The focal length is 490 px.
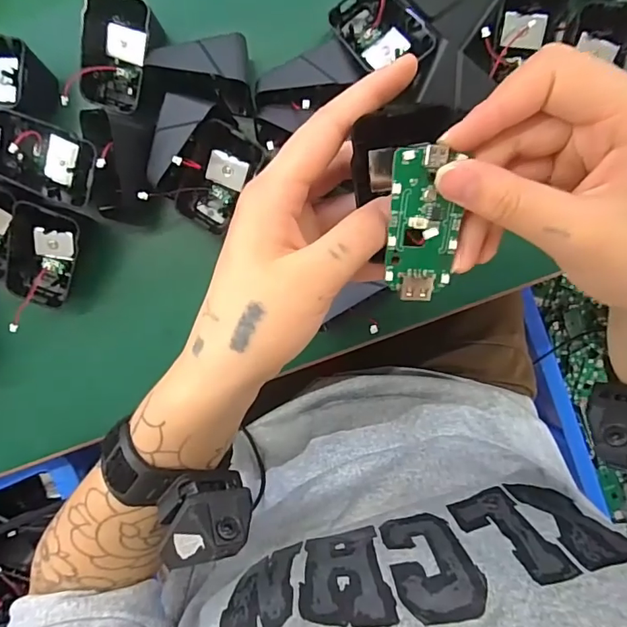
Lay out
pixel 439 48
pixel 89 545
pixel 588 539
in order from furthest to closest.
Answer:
pixel 439 48, pixel 89 545, pixel 588 539

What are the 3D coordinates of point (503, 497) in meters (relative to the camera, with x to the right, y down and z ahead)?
(0.111, 0.107, 0.286)

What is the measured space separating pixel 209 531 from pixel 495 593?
13.3 centimetres

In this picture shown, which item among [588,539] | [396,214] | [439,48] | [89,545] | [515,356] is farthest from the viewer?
[515,356]

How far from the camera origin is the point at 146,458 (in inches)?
9.51

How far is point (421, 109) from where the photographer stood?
0.655 feet

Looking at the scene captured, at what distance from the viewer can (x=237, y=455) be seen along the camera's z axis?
17.11 inches

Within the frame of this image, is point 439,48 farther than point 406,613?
Yes

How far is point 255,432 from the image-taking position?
0.449 m

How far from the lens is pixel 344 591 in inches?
9.34

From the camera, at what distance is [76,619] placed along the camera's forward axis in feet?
0.877

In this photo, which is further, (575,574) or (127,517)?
(127,517)

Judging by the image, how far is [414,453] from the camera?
373 mm

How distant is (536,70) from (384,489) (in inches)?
10.81

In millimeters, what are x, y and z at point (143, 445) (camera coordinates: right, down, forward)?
(-83, 65, 240)

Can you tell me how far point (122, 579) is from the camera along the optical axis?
0.290 metres

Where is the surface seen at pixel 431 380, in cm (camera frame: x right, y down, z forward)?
(10.7, 6.1, 44.6)

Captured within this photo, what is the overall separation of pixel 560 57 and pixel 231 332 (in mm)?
156

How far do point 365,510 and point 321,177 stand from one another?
225 millimetres

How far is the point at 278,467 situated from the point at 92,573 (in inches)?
6.91

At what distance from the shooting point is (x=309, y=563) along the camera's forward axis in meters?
0.261

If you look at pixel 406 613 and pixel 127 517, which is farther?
pixel 127 517

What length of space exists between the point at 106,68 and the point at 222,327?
236 millimetres
